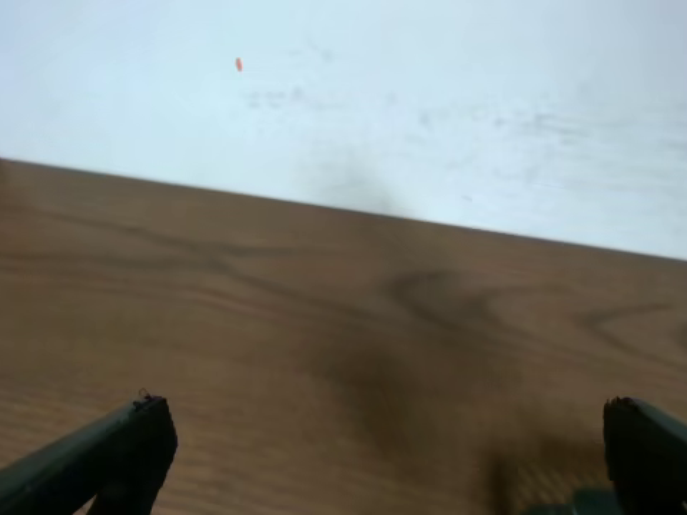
Q: So how far away from us is pixel 508,116 in this picture (inches)? Number only.
A: 16.2
Q: How far does the camera sit from pixel 29,401 (inches)? Number only.
A: 16.4
Q: Work out which of pixel 369,120 and pixel 7,186 is closer to the camera.
A: pixel 369,120
Q: Which is at less depth: pixel 500,336 or pixel 271,178?
A: pixel 500,336
Q: Give the 3D distance separating pixel 271,178 and pixel 500,336. Give it in inches. Number only.
A: 12.1
